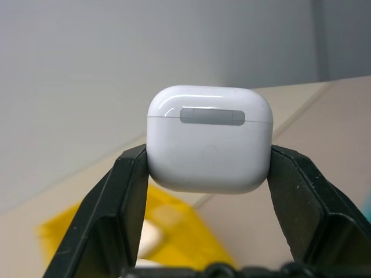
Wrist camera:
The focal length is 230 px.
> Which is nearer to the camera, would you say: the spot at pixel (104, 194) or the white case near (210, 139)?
The spot at pixel (104, 194) is nearer.
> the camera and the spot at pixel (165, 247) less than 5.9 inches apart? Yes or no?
no
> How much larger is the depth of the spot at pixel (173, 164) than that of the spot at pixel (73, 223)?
The spot at pixel (173, 164) sits 1.0 inches further back.
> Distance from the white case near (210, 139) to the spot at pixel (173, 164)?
Looks like 0.6 inches.
